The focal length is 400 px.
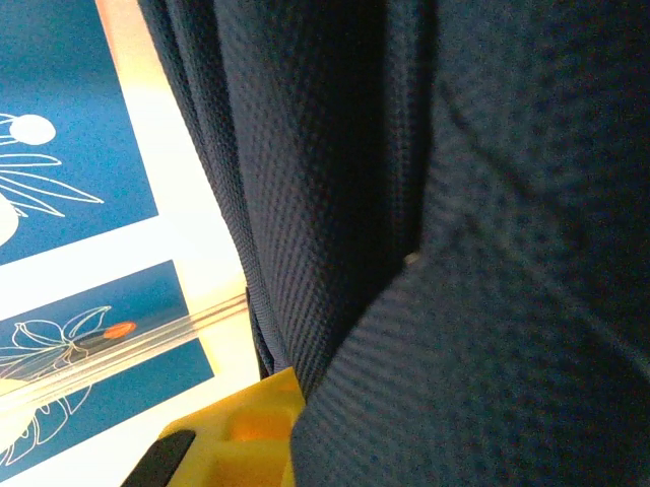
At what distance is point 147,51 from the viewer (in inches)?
14.74

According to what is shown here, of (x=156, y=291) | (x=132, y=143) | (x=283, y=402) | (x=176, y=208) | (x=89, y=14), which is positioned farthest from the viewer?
(x=156, y=291)

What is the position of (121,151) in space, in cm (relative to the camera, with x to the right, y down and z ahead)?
(-22.8, -10.4, 44.9)

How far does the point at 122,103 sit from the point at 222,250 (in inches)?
14.33

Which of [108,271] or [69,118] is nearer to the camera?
[69,118]

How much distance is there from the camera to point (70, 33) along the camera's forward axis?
0.329m

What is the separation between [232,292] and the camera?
89.8 centimetres

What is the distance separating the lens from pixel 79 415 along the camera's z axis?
77.2 cm

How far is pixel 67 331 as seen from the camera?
0.691 m

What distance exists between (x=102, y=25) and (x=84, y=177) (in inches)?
7.08

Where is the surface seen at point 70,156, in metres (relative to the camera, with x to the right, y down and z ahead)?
(-0.269, -0.093, 0.422)

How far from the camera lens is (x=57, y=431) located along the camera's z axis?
2.465 feet

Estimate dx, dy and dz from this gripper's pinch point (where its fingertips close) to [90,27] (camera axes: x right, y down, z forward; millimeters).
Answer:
(-197, -216, 239)

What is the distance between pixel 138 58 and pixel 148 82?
1.08 inches

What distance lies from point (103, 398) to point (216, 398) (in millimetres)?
223

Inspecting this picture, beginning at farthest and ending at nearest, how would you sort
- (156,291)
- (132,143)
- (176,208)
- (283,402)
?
1. (156,291)
2. (176,208)
3. (132,143)
4. (283,402)

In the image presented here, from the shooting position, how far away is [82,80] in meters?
0.365

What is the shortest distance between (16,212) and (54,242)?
7.3cm

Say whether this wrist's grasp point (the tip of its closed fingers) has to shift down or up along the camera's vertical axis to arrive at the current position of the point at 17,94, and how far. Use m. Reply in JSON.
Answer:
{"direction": "up", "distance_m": 0.165}

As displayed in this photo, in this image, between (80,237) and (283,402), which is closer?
(283,402)

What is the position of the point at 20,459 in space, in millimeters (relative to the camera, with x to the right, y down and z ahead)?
(-550, 392, 721)

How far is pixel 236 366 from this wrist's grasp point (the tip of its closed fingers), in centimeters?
83.4

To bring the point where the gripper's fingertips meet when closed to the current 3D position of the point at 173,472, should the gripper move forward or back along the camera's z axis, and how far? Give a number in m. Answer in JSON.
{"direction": "back", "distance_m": 0.041}

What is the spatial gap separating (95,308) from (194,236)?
217mm

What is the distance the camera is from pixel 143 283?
2.273ft

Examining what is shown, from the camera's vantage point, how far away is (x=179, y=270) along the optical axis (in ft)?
2.338
